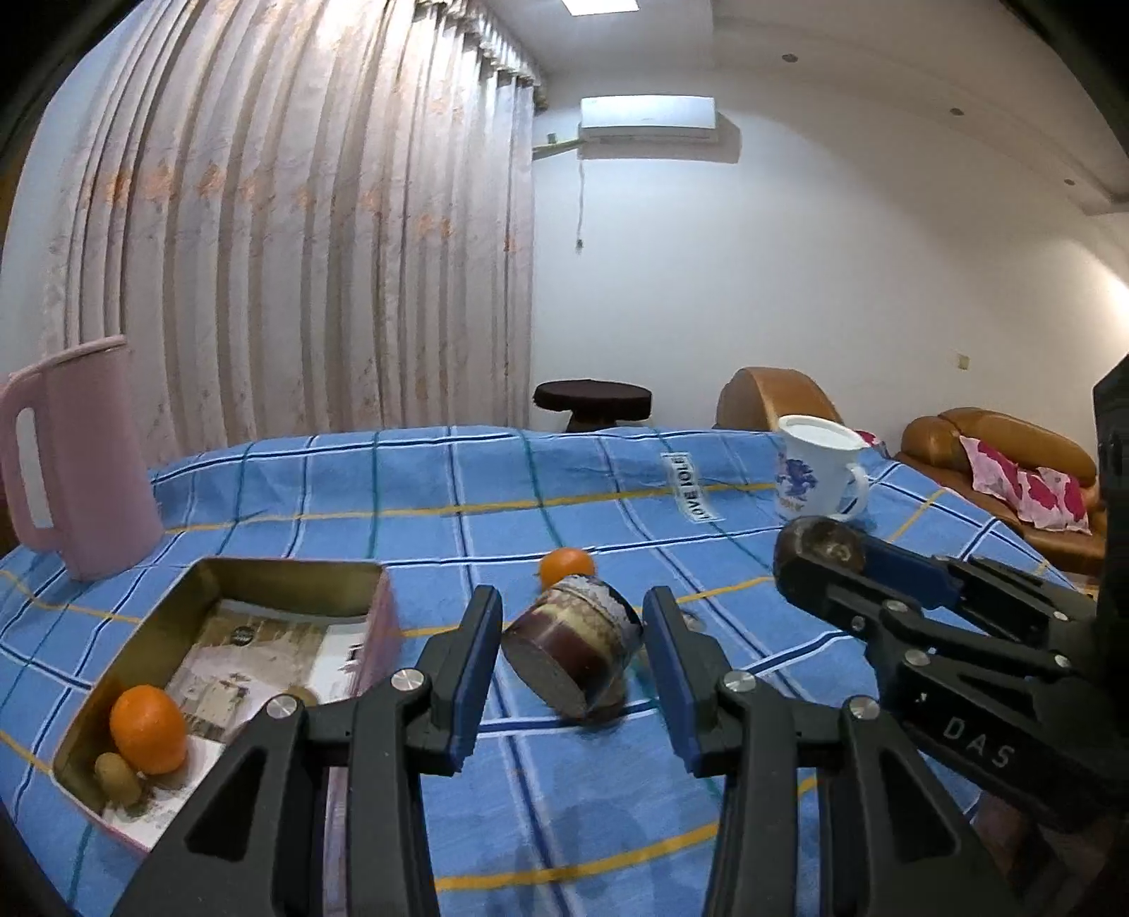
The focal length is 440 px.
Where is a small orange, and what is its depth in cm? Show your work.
Pixel: (562, 561)
Opposite edges: (538, 572), (591, 557)
Span in pixels = √((591 - 538)² + (572 - 557)²) = 55 px
Actual span ≈ 3.7 cm
Depth = focal length · actual span / span in pixels = 440 · 3.7 / 55 = 29.6 cm
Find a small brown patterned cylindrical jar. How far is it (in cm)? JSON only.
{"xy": [570, 647], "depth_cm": 10.7}
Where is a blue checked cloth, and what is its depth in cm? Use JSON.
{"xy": [558, 820], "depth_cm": 13.7}
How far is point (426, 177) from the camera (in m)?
1.363
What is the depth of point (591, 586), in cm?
12.3
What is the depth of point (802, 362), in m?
2.285
